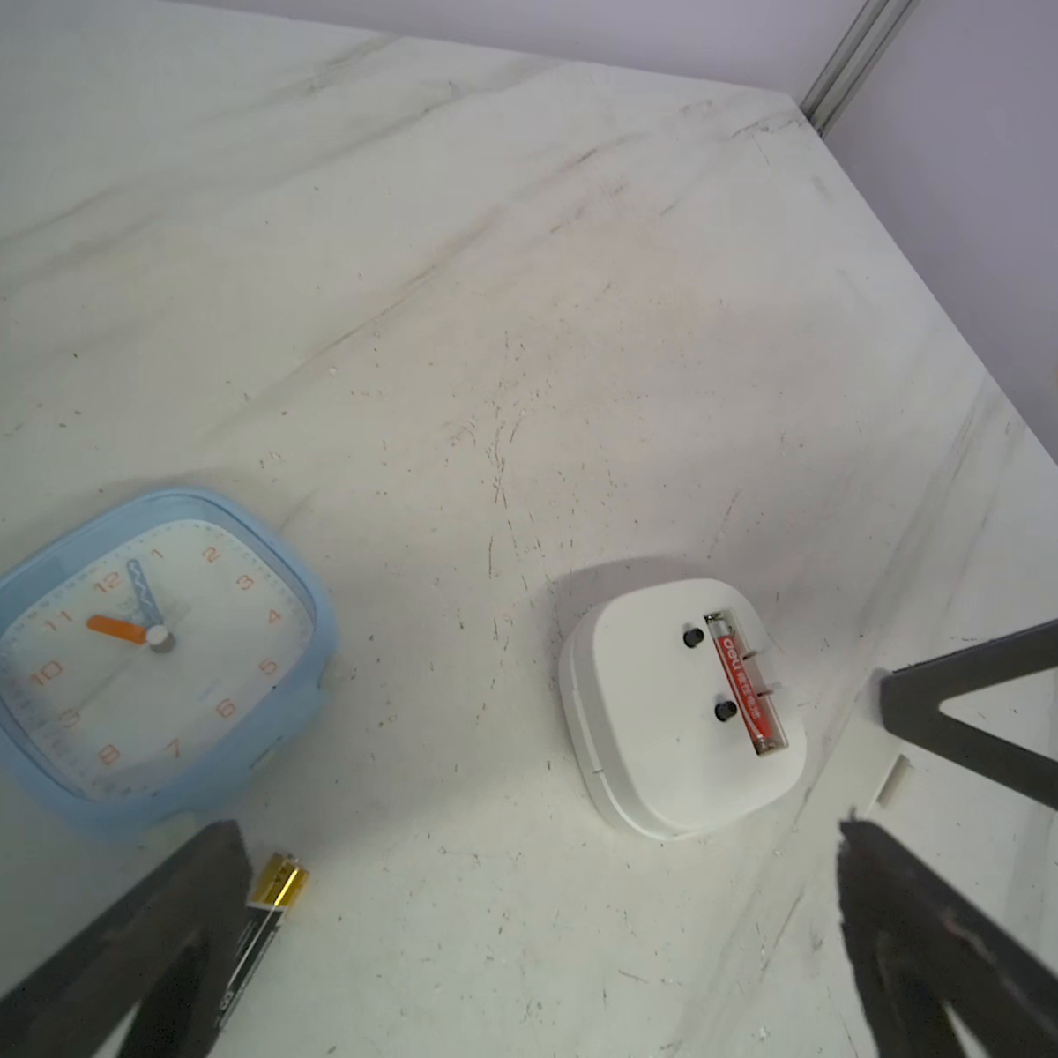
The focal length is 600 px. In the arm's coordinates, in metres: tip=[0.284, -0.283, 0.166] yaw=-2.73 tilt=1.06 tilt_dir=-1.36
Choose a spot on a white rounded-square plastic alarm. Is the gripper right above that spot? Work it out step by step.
White rounded-square plastic alarm: at (687, 743)
Spot straight below the gripper: (409, 889)
Gap right in the image ≈ 0.094 m
Gap up in the image ≈ 0.045 m
Image right, in the arm's axes = (cos(yaw), sin(yaw)) = (cos(-2.73), sin(-2.73)) = (-0.916, -0.400)
Image up, in the arm's axes = (-sin(yaw), cos(yaw)) = (0.400, -0.916)
Move = gap right × image right + gap up × image up = 0.094 × (-0.916, -0.400) + 0.045 × (0.400, -0.916) = (-0.068, -0.079) m
Goal = tip + move = (0.284, -0.283) + (-0.068, -0.079) = (0.216, -0.362) m
Length of the move = √((-0.068)² + (-0.079)²) = 0.104 m
Lined up (within 0.02 m)? 0.104 ≥ 0.02, so no
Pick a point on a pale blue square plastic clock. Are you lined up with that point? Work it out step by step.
Pale blue square plastic clock: at (134, 666)
Spot straight below the gripper: (409, 889)
Gap right in the image ≈ -0.096 m
Gap up in the image ≈ 0.054 m
Image right, in the arm's axes = (cos(yaw), sin(yaw)) = (cos(-2.73), sin(-2.73)) = (-0.916, -0.400)
Image up, in the arm's axes = (-sin(yaw), cos(yaw)) = (0.400, -0.916)
Move = gap right × image right + gap up × image up = -0.096 × (-0.916, -0.400) + 0.054 × (0.400, -0.916) = (0.110, -0.011) m
Goal = tip + move = (0.284, -0.283) + (0.110, -0.011) = (0.394, -0.294) m
Length of the move = √(0.110² + (-0.011)²) = 0.111 m
Lined up (within 0.02 m)? 0.111 ≥ 0.02, so no
